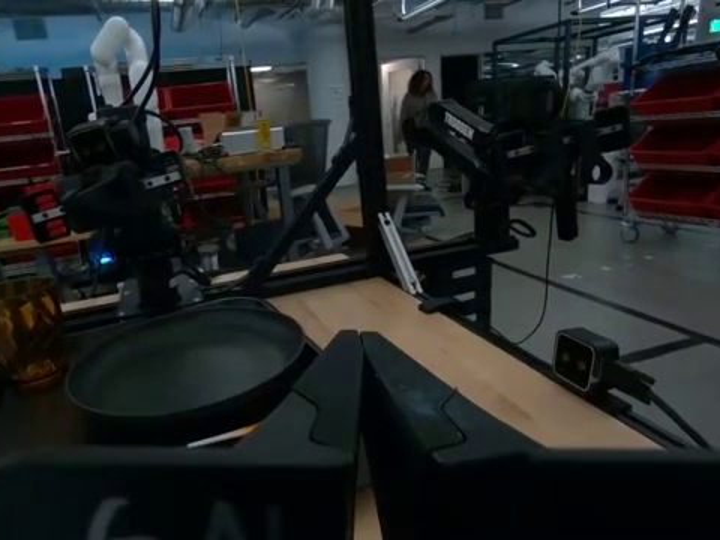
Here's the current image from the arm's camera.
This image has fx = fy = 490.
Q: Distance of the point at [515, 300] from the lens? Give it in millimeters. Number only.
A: 2846
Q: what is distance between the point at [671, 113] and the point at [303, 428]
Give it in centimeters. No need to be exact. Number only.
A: 305
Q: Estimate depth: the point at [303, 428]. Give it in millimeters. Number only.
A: 62
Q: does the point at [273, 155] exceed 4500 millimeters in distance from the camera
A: no
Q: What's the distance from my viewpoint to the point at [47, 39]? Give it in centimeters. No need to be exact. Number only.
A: 406
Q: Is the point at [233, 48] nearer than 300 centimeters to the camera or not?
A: no
